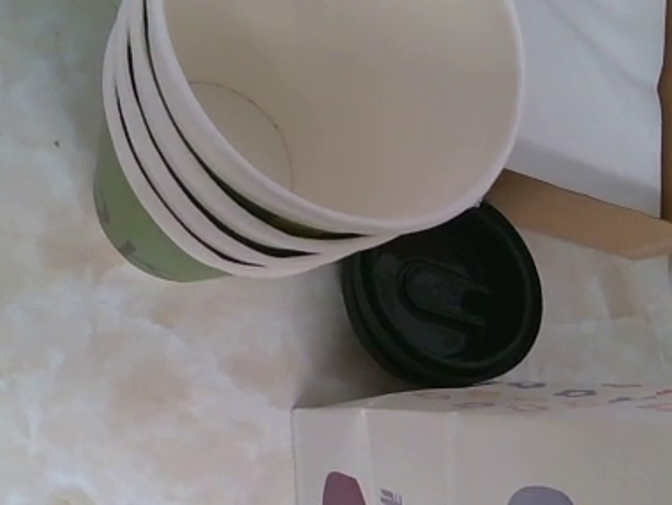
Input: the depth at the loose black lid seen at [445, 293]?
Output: 0.310 m.
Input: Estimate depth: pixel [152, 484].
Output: 0.259 m.
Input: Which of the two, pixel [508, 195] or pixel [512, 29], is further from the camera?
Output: Pixel [508, 195].
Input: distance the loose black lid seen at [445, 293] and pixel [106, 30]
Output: 0.180 m.
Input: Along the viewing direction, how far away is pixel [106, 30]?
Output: 0.284 m.
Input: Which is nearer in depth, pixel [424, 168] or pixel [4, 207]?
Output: Pixel [424, 168].
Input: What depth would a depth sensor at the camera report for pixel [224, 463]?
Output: 0.273 m.
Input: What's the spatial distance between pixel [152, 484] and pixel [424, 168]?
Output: 0.164 m.
